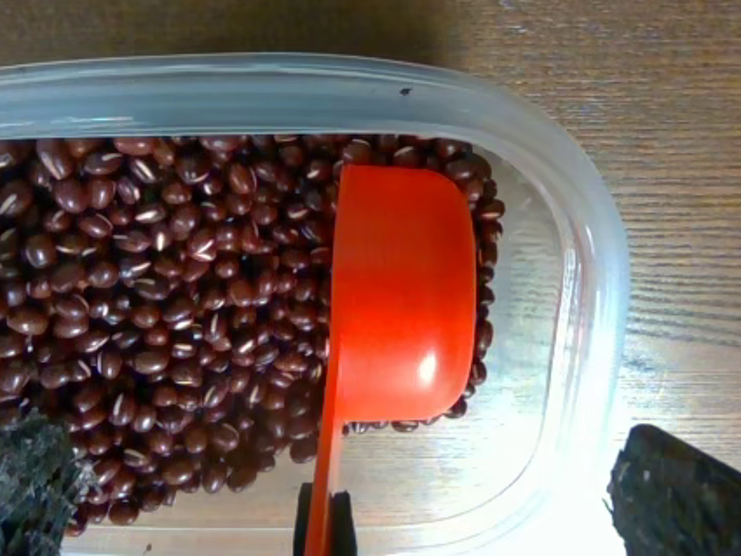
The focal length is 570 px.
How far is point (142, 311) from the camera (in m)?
0.124
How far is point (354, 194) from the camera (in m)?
0.116
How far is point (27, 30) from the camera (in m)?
0.157
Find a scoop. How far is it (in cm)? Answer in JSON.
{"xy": [401, 276], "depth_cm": 11.0}
